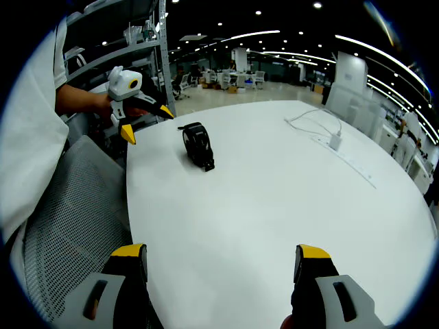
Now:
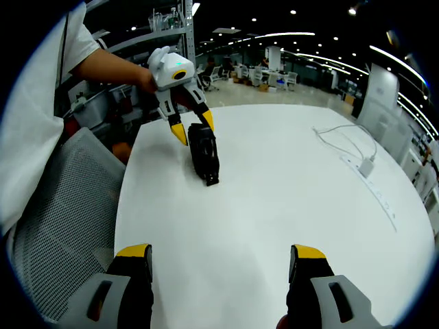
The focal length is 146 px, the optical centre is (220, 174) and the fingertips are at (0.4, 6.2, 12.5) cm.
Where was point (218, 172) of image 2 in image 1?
[213, 159]
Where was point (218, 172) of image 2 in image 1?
[213, 159]
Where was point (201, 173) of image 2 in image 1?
[198, 163]
